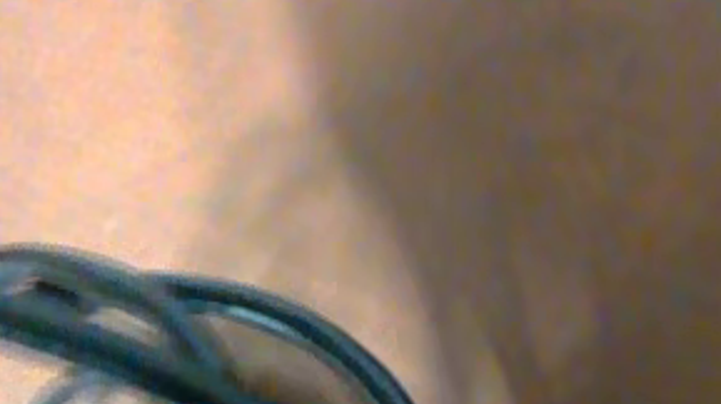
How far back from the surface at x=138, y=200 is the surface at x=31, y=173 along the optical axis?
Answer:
0.037 metres
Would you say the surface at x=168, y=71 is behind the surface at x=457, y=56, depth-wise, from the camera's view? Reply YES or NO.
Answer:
YES
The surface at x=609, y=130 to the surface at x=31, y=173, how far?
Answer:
0.156 metres
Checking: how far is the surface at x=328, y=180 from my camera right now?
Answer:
0.138 metres
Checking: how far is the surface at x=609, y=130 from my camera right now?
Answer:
0.104 metres
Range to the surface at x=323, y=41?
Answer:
0.149 metres
